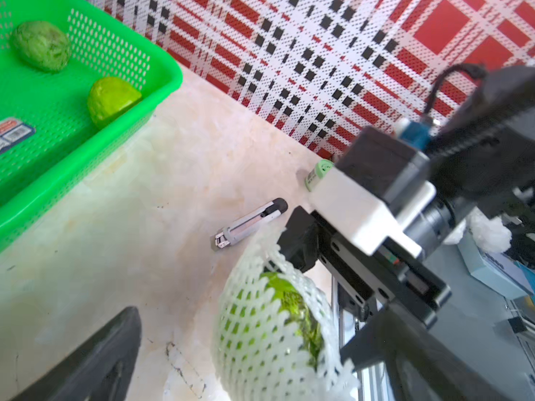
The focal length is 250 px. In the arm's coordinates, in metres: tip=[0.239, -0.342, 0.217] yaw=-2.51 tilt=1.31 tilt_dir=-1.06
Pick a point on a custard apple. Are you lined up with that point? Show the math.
Custard apple: at (289, 298)
Spot straight below the gripper: below the picture
Gap right in the picture ≈ 0.029 m
Gap up in the picture ≈ 0.022 m
Picture right, in the arm's axes = (cos(yaw), sin(yaw)) = (cos(-2.51), sin(-2.51)) = (-0.807, -0.590)
Picture up, in the arm's axes = (-sin(yaw), cos(yaw)) = (0.590, -0.807)
Move = gap right × picture right + gap up × picture up = 0.029 × (-0.807, -0.590) + 0.022 × (0.590, -0.807) = (-0.010, -0.035) m
New position = tip + move = (0.239, -0.342) + (-0.010, -0.035) = (0.229, -0.377) m
Distance to move = √((-0.010)² + (-0.035)²) = 0.036 m
Lined up (within 0.02 m)? 0.036 ≥ 0.02, so no
